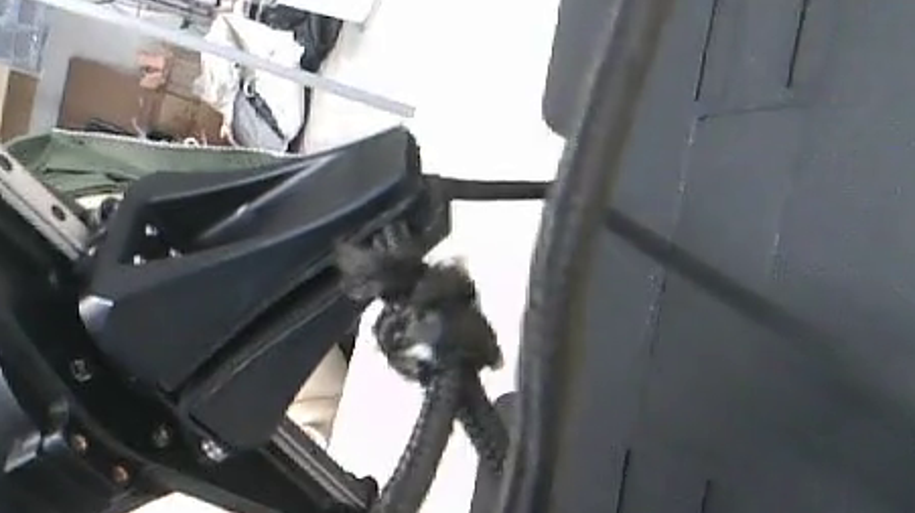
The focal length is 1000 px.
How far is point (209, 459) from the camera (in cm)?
25.1
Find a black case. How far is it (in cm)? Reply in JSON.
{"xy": [840, 438], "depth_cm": 23.2}
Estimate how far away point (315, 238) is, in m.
0.214
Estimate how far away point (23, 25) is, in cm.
147.1
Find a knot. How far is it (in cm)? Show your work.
Position in the image: (429, 333)
Edge pixels: (382, 348), (480, 308)
Size in the image = √((480 − 382)² + (348 − 308)²) = 106 px
True size ≈ 1.9 cm
Depth = focal length × true size ÷ size in the image = 1000 × 1.9 ÷ 106 = 17.9 cm
